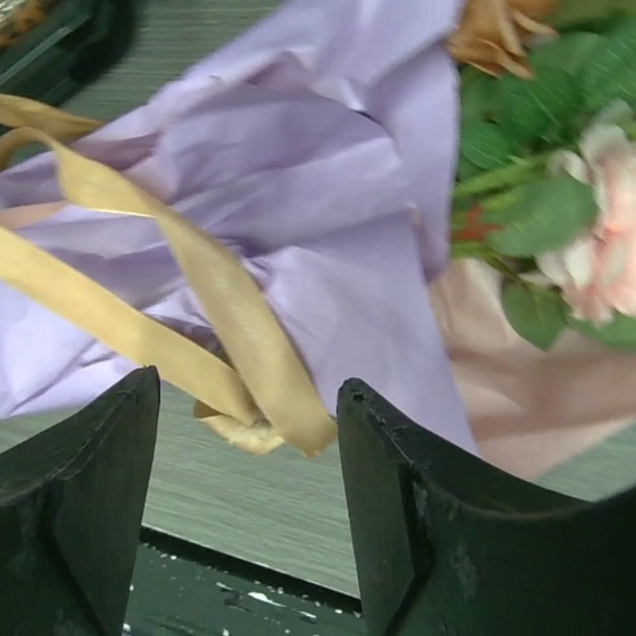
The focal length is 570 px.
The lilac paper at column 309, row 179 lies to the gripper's right.
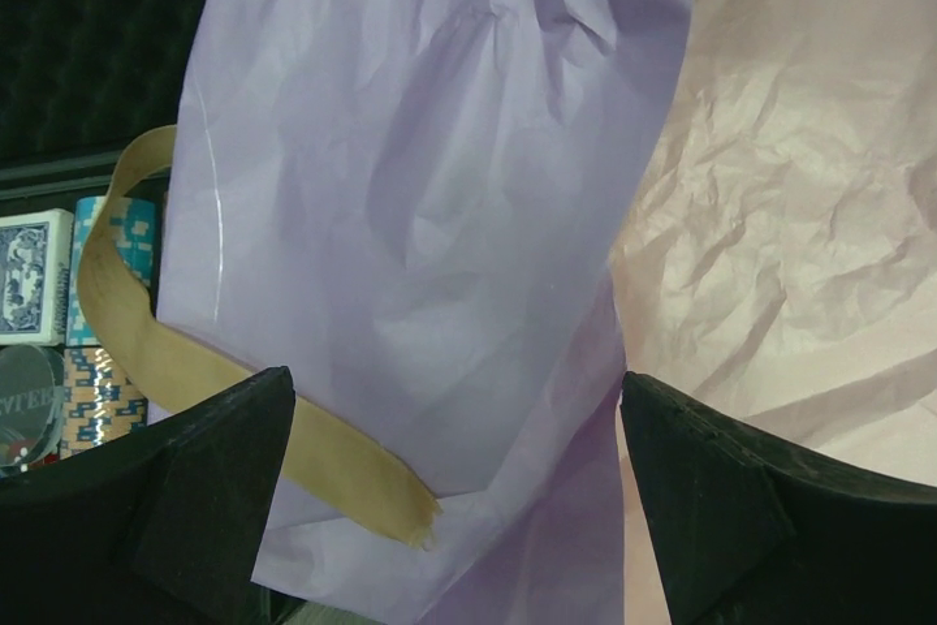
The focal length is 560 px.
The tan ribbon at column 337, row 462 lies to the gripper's left.
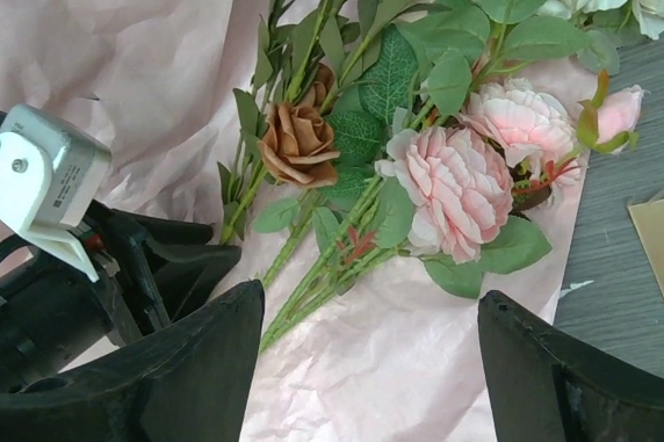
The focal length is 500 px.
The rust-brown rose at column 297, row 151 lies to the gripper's left.
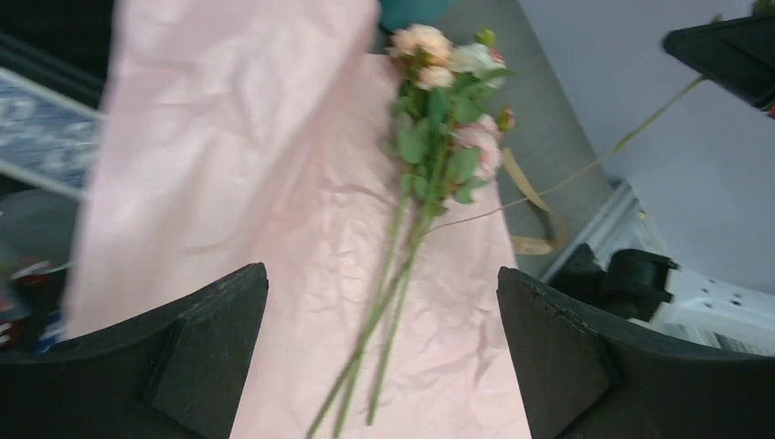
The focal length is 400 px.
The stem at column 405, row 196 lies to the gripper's right.
